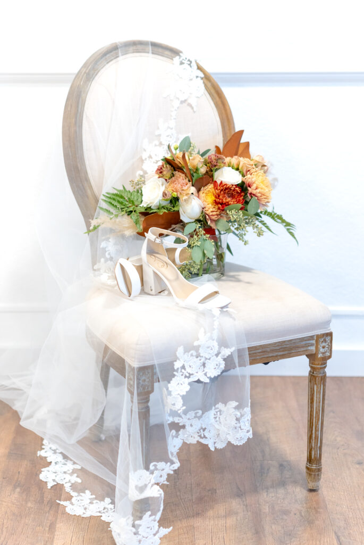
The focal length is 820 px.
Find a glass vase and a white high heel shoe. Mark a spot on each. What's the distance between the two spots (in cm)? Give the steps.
Glass vase: at (217, 256), depth ~ 205.3 cm
White high heel shoe: at (173, 275), depth ~ 192.6 cm
Offset in the image plane ~ 11.9 cm
Depth offset = 205.3 - 192.6 = 12.7 cm
Distance = sqrt(offset in the image plane**2 + depth offset**2) = sqrt(11.9**2 + 12.7**2) = 17.4 cm
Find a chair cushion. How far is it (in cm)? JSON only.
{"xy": [249, 305], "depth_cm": 190.8}
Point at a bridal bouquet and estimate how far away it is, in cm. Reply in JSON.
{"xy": [199, 199], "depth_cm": 192.4}
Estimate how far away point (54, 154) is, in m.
2.089
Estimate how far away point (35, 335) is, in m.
2.262
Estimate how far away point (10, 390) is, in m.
2.351
